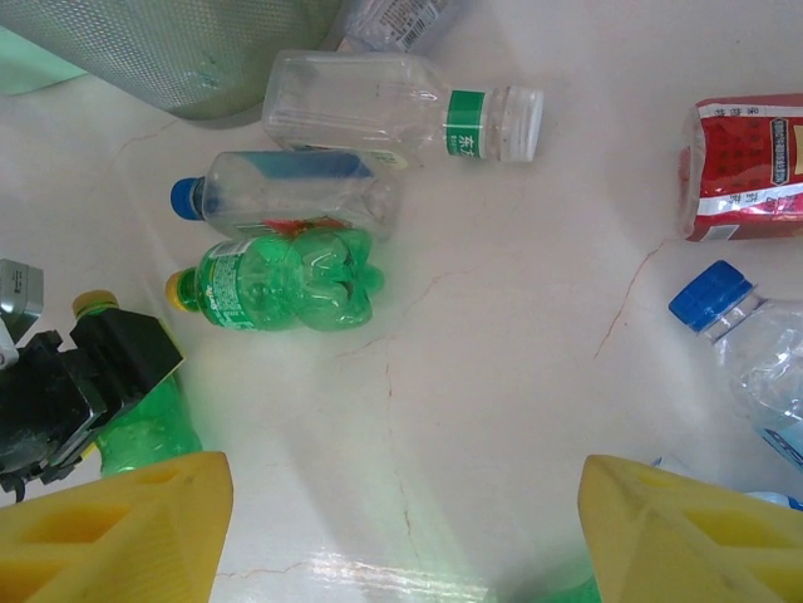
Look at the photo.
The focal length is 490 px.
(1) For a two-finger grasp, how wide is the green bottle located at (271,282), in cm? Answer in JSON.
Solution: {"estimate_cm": 5.6}
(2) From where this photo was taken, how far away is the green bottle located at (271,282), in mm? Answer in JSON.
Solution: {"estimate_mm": 283}
